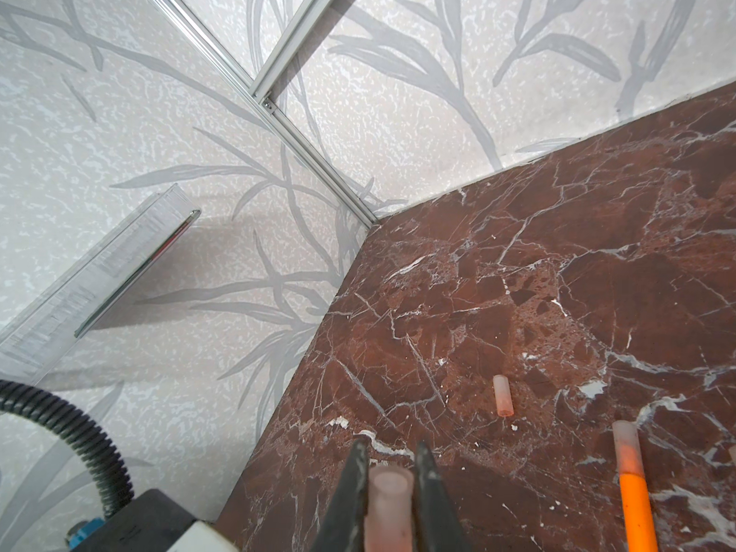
please estimate depth for the loose cap located at (503, 396)
(in centimeters) 30.8 cm.
Quick one: depth of the point at (267, 437), in centimeters? 59.9 cm.
What distance is the point at (408, 421) from the camera at, in centimeters? 38.8 cm.
what is distance between the loose cap located at (503, 396) and the point at (267, 437)
(in centimeters) 47.1 cm.
the point at (735, 407) vs the point at (83, 95), which is further away The point at (83, 95).
Estimate how far from the lens the point at (416, 462) is. (in centimeters) 7.6 cm.
Give me the range from the camera to the point at (586, 473). (in centimeters) 23.7 cm.
Along the viewing direction, how far away is the point at (204, 323), in centimeters? 64.1 cm.
